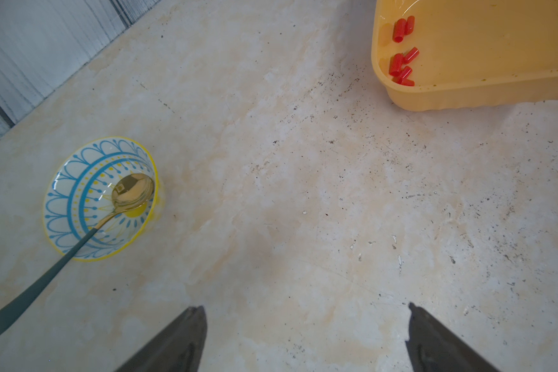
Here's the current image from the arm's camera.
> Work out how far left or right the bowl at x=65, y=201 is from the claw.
Left 246 mm.
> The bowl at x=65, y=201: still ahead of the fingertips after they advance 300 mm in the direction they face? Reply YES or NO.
NO.
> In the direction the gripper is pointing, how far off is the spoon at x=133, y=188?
About 155 mm.
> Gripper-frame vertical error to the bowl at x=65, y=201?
Down 23 mm.
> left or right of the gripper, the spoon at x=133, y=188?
Left.
